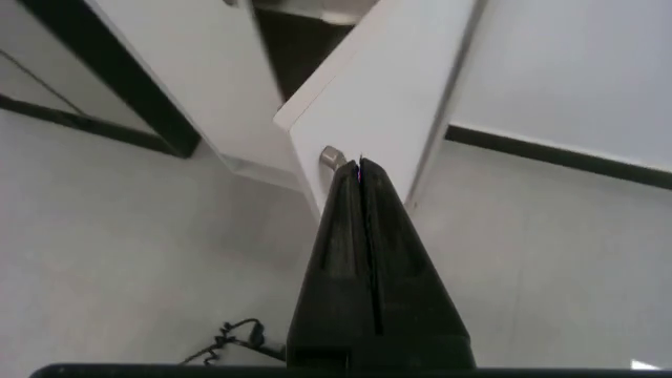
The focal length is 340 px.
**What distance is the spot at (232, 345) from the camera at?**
I'd say 0.869 m.

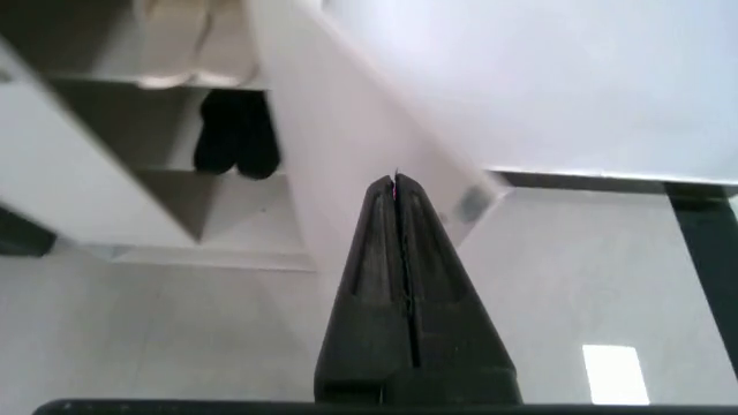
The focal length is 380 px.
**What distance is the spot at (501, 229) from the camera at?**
I'd say 0.963 m.

